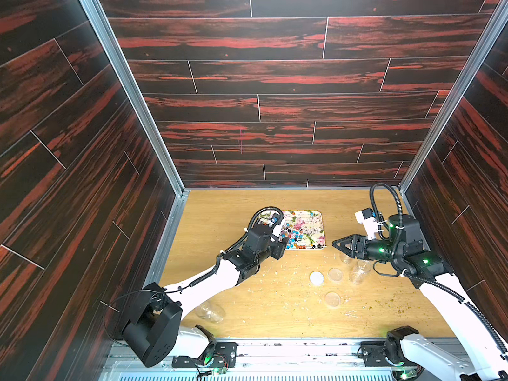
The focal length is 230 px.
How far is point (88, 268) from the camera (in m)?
0.674
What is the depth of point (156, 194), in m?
1.041
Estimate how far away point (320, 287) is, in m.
0.898
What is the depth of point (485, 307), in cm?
76.7
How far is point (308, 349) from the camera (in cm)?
78.3
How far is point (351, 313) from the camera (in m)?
0.835
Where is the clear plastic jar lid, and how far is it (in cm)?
(335, 275), 92.6 cm
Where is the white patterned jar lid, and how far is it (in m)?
(317, 278), 0.907 m
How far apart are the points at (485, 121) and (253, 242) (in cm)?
83.4
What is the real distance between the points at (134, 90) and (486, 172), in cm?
123.5
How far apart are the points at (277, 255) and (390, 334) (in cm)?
40.1
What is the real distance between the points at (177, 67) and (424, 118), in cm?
95.4
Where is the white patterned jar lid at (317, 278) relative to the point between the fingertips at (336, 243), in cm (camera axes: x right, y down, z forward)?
-3.1, 16.5, 18.7
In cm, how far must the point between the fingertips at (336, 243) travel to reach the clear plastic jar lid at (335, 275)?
26.2
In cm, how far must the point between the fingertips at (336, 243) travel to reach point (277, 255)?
19.3
